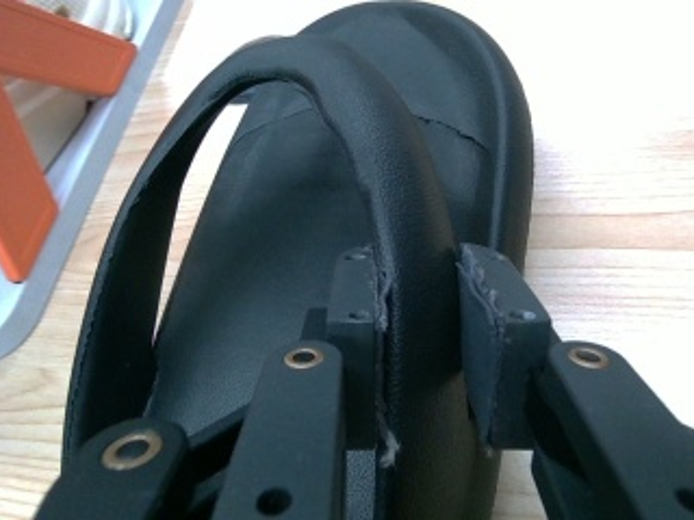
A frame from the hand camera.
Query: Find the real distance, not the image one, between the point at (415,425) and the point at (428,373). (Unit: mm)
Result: 10 mm
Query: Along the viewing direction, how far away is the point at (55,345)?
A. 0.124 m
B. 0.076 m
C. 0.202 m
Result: C. 0.202 m
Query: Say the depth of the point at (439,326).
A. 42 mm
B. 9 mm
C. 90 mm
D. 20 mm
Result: C. 90 mm
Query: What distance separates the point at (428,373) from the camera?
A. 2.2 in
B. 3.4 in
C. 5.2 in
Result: B. 3.4 in
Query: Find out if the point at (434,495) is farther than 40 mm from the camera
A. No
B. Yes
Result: B. Yes
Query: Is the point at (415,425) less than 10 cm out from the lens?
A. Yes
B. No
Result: A. Yes
